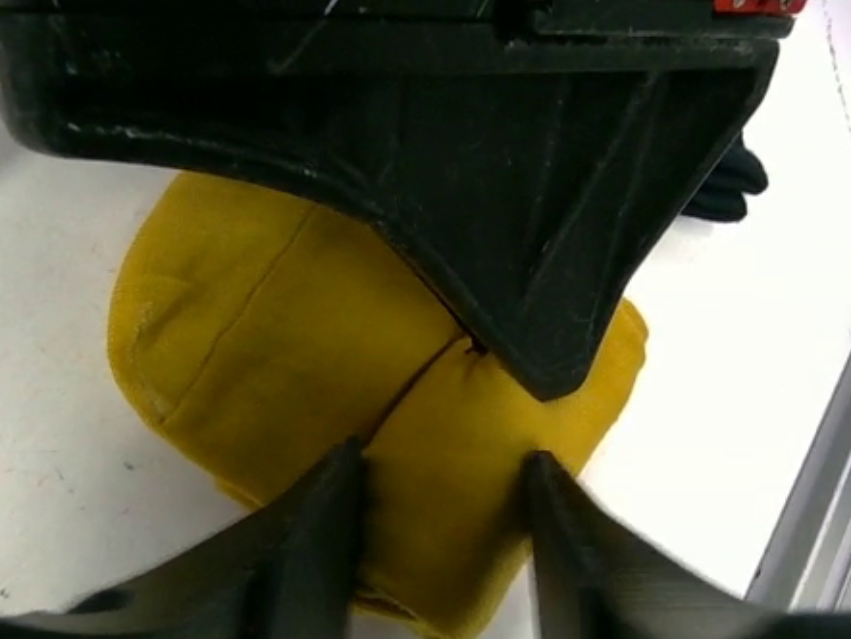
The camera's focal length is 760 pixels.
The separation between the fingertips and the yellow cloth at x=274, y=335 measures 4.3 cm.
